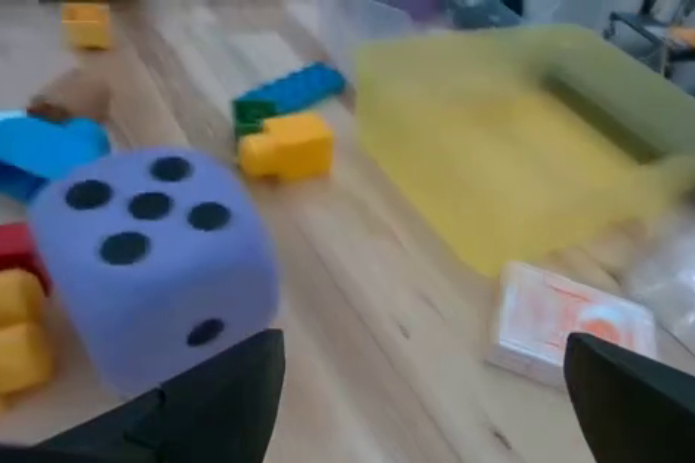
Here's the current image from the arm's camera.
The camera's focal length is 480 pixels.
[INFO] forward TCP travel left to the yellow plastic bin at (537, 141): 34.1 cm
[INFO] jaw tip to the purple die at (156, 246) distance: 11.6 cm
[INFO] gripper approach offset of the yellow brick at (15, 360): 7.3 cm
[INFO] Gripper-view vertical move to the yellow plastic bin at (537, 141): Up
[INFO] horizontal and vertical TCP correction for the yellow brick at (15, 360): 16.0 cm left; 4.8 cm down
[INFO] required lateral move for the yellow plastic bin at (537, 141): Right
